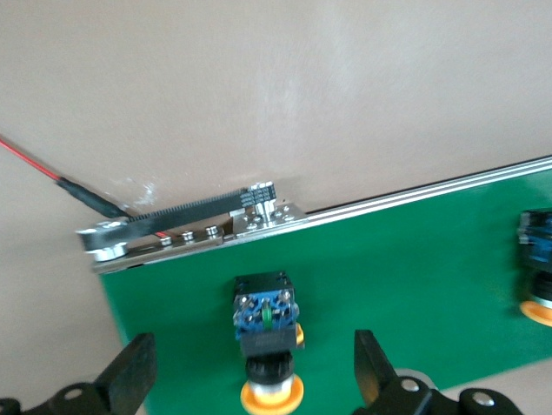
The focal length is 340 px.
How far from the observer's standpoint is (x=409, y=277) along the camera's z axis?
8.88 inches

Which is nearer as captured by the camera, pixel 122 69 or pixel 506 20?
pixel 122 69

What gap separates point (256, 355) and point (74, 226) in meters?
0.173

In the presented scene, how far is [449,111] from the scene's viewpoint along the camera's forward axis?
0.283 meters

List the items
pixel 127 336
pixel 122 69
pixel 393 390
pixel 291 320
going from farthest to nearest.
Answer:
pixel 122 69 > pixel 127 336 > pixel 291 320 > pixel 393 390

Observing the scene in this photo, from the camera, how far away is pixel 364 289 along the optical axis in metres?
0.223

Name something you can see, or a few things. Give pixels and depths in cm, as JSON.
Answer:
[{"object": "yellow-capped button", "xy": [269, 336], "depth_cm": 18.4}]

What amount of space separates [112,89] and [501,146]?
12.74 inches

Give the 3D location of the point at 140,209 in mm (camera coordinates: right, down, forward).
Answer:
(-105, 1, 261)

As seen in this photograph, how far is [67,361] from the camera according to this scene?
0.897 ft

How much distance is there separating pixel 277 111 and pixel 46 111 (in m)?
0.167

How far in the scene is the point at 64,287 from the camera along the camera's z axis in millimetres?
263

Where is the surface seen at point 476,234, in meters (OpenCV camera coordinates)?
(0.137, 0.018, 0.226)

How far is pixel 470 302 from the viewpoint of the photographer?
234 mm

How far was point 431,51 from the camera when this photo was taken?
27.2 cm

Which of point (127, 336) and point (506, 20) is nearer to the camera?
point (127, 336)

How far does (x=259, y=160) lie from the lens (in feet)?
0.878

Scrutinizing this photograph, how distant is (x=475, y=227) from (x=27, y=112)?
32.2 cm
